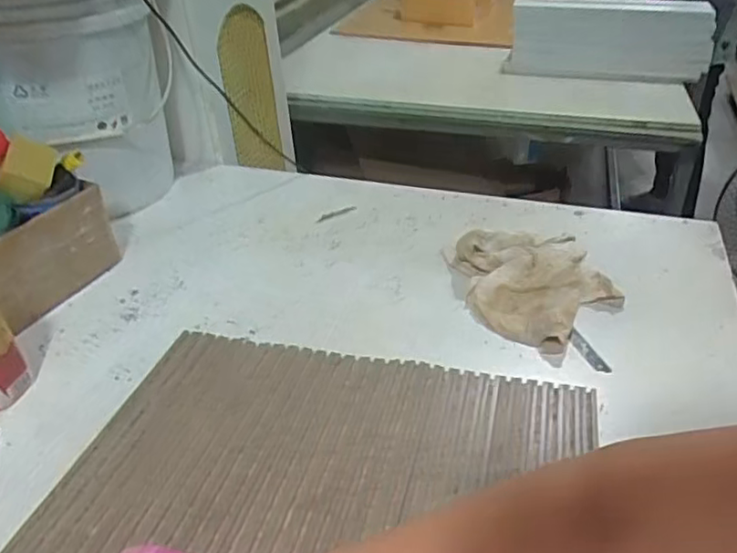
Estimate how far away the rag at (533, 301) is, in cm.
85.1
